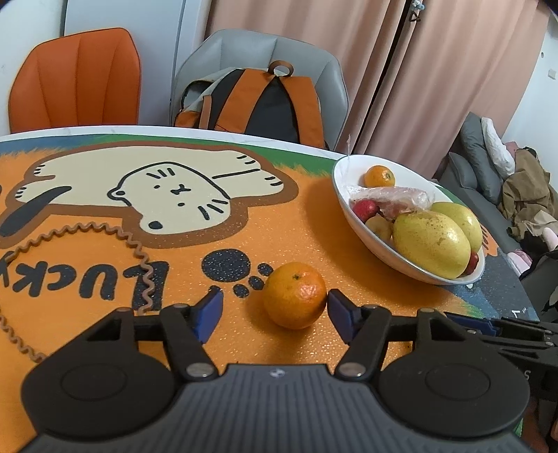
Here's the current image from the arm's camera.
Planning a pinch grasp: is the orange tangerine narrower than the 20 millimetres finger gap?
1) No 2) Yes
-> 1) No
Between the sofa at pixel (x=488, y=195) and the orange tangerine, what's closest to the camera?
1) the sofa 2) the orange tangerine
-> 2) the orange tangerine
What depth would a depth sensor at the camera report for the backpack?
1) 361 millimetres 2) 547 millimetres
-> 2) 547 millimetres
